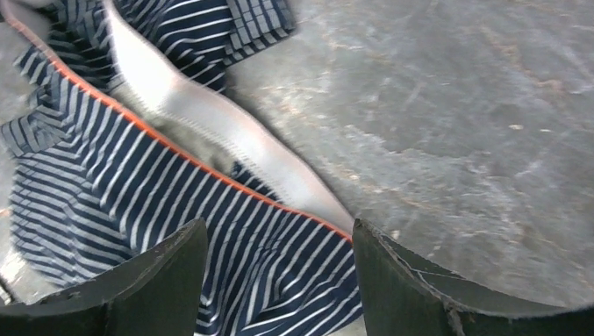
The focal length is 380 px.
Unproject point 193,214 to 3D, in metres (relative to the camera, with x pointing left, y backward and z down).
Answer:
(0.055, -0.197, 0.025)

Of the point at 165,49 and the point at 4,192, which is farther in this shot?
the point at 4,192

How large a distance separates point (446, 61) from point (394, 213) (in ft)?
0.25

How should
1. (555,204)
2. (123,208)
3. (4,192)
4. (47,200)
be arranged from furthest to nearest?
(4,192) → (47,200) → (123,208) → (555,204)

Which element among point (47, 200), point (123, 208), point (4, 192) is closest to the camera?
point (123, 208)

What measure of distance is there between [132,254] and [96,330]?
6.43 inches

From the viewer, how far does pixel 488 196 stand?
0.18m

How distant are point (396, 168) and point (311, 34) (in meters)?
0.08

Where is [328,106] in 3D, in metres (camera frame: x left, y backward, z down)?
(-0.016, -0.199, -0.032)

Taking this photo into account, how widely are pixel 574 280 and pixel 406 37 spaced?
5.36 inches

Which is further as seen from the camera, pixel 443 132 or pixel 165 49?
pixel 165 49

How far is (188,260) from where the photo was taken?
4.62 inches

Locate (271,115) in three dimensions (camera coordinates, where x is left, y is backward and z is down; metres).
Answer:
(0.014, -0.207, -0.028)

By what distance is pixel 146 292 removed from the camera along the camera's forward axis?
3.24 inches

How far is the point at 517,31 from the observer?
177mm

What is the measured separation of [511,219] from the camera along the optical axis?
0.18 meters

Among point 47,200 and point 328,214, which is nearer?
point 328,214

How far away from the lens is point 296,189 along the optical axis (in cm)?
19.9

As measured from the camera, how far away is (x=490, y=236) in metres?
0.18

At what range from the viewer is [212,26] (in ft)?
0.67

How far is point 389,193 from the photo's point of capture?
0.631ft

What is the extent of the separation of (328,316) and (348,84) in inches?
4.63

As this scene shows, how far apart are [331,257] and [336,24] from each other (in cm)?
11.9
